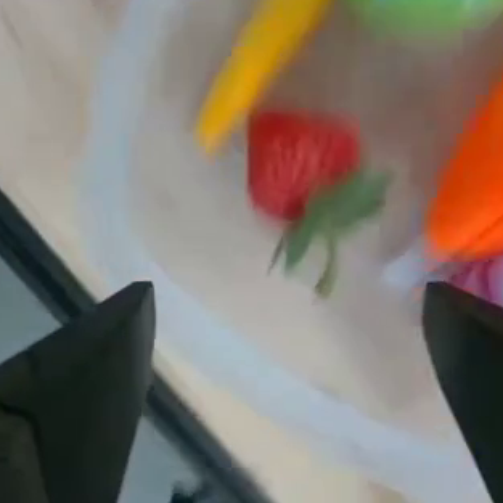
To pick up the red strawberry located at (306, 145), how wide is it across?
0.032 m.
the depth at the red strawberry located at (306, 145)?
0.145 m.
